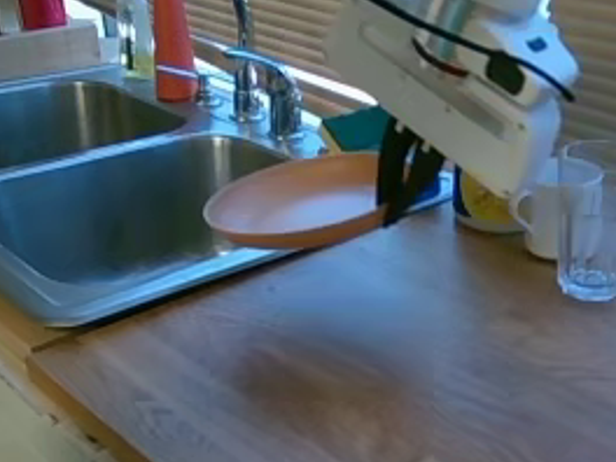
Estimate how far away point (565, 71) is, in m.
0.642
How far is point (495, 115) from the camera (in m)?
0.659
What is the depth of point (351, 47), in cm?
70.5
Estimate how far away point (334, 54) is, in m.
0.717
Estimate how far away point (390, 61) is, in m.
0.689
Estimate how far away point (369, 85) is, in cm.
70.9
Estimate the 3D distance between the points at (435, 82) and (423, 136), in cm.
4.6
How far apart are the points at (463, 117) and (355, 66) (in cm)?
10.3
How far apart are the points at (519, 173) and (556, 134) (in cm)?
4.2
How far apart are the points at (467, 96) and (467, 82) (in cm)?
1.2
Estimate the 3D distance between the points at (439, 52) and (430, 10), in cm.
2.8
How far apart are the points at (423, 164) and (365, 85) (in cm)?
7.5
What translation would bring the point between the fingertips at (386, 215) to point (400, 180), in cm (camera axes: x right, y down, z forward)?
1.3, -2.2, -3.9
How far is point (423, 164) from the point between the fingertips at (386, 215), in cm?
7.4
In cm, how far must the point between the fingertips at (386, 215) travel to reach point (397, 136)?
7.9
